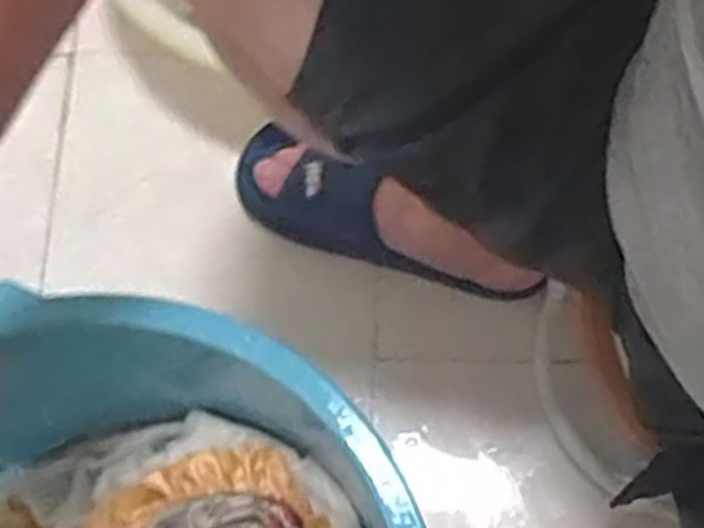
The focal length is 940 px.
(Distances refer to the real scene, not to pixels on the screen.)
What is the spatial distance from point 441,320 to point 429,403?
0.260 ft

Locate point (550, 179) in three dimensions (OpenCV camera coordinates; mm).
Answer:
(103, -42, 482)

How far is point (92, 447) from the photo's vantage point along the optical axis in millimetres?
669

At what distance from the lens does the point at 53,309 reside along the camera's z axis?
552 millimetres

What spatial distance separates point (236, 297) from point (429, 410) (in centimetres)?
19.5

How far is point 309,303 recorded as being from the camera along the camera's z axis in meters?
0.824

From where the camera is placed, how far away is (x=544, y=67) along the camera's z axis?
1.479 feet

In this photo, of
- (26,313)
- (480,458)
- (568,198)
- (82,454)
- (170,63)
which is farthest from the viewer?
(170,63)

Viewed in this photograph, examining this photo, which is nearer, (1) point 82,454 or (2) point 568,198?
(2) point 568,198

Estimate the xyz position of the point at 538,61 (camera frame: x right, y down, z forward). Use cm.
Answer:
(8.9, -9.4, 45.0)

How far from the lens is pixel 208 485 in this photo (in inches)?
24.39

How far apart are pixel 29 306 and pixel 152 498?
0.166 m

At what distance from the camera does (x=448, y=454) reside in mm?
764

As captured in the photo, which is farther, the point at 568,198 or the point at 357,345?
the point at 357,345

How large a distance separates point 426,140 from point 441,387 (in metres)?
0.370

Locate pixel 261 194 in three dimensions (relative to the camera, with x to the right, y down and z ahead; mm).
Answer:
(-77, -58, 834)

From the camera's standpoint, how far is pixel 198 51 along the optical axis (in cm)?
80.9

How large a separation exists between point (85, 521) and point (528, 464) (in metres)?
0.351

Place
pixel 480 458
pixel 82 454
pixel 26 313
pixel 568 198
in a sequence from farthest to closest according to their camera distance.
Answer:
pixel 480 458, pixel 82 454, pixel 26 313, pixel 568 198

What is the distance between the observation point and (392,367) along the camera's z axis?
80.2 cm

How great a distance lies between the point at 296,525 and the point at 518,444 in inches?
10.24

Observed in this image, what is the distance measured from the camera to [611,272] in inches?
19.55
